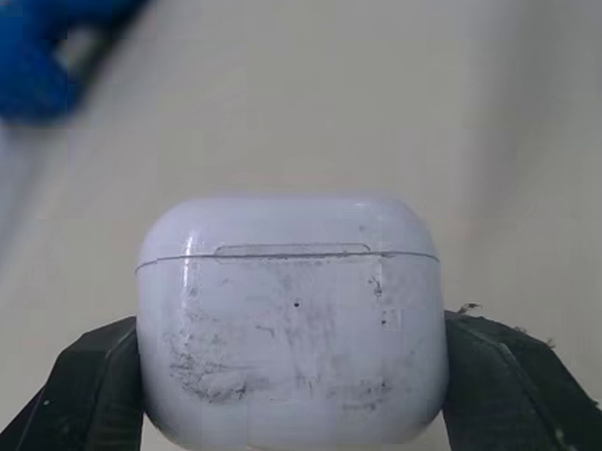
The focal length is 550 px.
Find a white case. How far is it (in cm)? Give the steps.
Position in the image: (292, 335)
Endpoints: (137, 328), (442, 318)
Apparent span = sqrt((442 - 137)^2 + (328 - 318)^2) = 305 px
True span: about 4.8 cm
Depth = focal length * true span / apparent span = 550 * 4.8 / 305 = 8.7 cm
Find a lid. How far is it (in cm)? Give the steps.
Position in the image: (282, 226)
Endpoints: (149, 233), (424, 224)
Apparent span = sqrt((424 - 149)^2 + (233 - 224)^2) = 275 px
True span: about 4.5 cm
Depth = focal length * true span / apparent span = 550 * 4.5 / 275 = 9.0 cm
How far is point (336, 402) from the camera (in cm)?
8.3
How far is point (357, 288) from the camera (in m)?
0.084
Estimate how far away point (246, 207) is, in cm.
8.9
